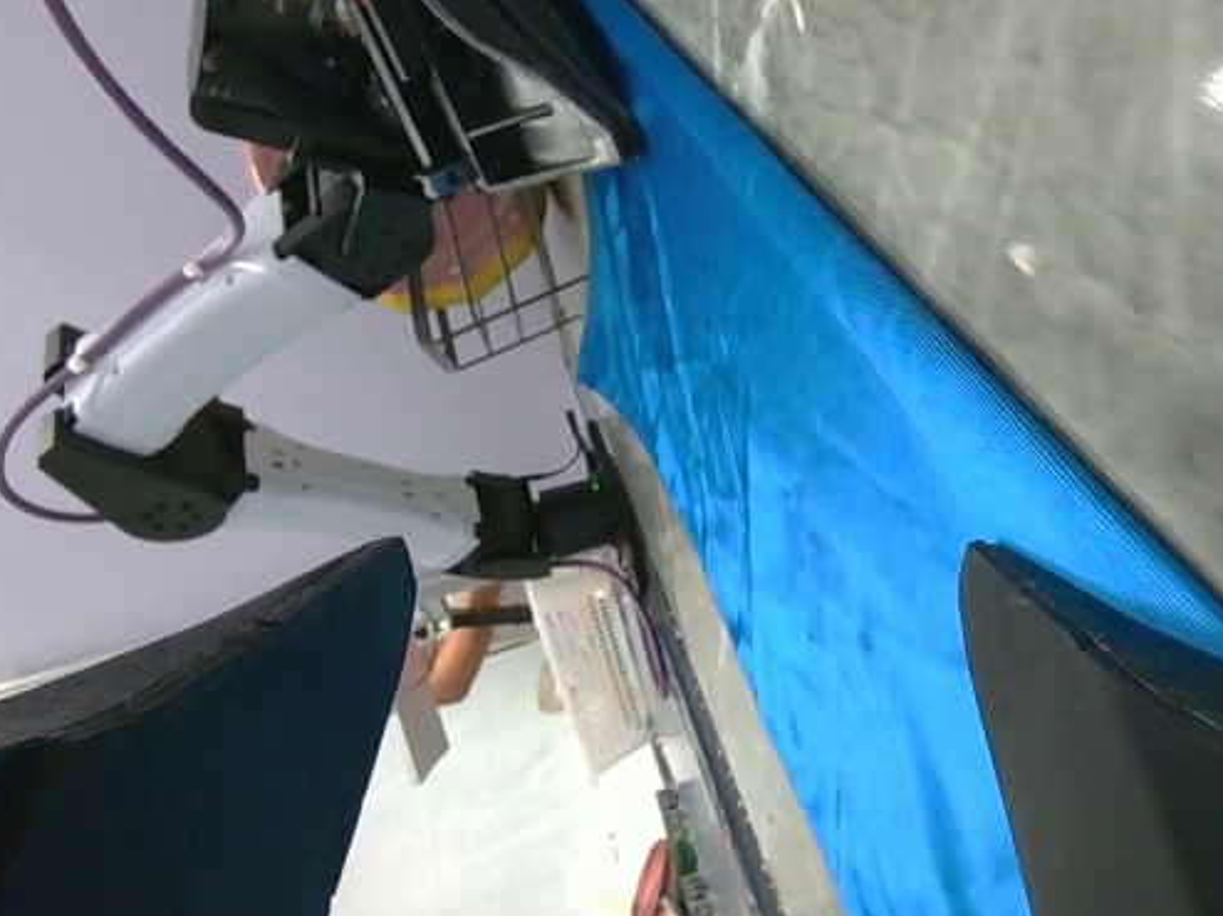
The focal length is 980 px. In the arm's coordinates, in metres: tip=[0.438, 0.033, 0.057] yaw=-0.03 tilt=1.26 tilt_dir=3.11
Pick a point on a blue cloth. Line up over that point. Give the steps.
Blue cloth: pixel (833, 441)
Where the gripper would land: (948, 497)
Error right in the picture ≈ -0.043 m
Error up in the picture ≈ -0.035 m (as if seen from straight overhead; perspective puts the point's pixel above the landing spot)
Picture right, in the arm's axes = (cos(yaw), sin(yaw)) = (cos(-0.03), sin(-0.03)) = (1.000, -0.030)
Picture up, in the arm's axes = (-sin(yaw), cos(yaw)) = (0.030, 1.000)
Move = error right × picture right + error up × picture up = -0.043 × (1.000, -0.030) + (-0.035) × (0.030, 1.000) = (-0.044, -0.034) m
Goal = tip + move = (0.438, 0.033) + (-0.044, -0.034) = (0.394, -0.001) m
Distance to move = √((-0.044)² + (-0.034)²) = 0.056 m
Already lined up (within 0.02 m)? 0.056 ≥ 0.02, so no
